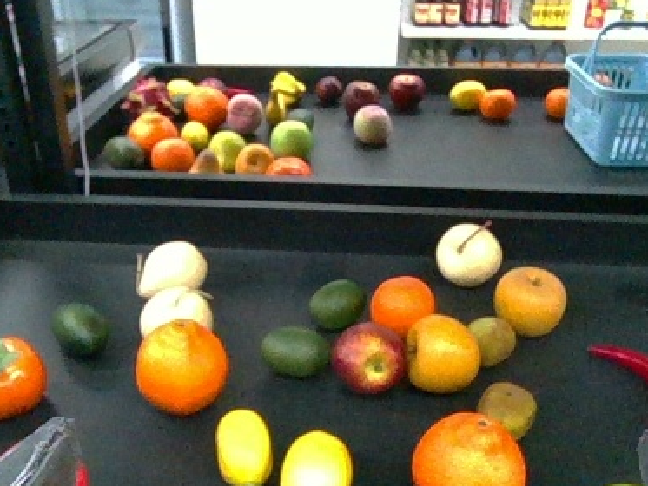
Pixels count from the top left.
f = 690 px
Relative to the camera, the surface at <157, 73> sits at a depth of 2056 mm.
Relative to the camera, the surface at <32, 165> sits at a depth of 1080 mm.
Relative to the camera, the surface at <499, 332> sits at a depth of 826 mm.
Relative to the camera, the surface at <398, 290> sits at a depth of 855 mm.
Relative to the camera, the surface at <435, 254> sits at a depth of 1083 mm.
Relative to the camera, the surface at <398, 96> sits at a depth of 1937 mm.
